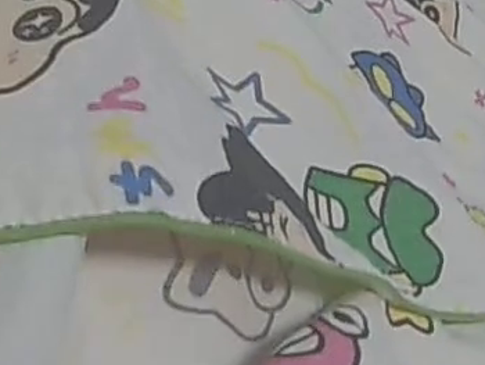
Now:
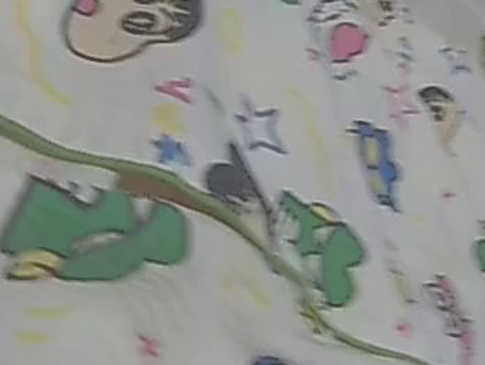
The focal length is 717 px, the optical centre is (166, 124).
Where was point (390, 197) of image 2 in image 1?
[424, 127]
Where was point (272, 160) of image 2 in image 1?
[278, 135]
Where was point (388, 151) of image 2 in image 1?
[401, 75]
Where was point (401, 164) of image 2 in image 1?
[419, 84]
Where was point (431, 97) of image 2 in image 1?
out of view
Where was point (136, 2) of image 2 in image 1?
out of view
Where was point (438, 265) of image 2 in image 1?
out of view
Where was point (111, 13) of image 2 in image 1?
out of view
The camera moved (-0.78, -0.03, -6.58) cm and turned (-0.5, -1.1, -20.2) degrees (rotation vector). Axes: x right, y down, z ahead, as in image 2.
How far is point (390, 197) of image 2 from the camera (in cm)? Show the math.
Same point in image 1: (424, 127)
Lens distortion: too large to triangulate
Depth: about 33.9 cm
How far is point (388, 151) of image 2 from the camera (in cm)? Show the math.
Same point in image 1: (401, 75)
Lens distortion: too large to triangulate
Depth: about 34.9 cm
